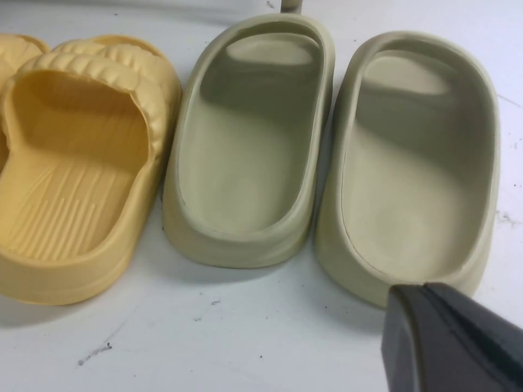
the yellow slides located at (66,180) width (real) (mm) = 93
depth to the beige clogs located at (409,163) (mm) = 304
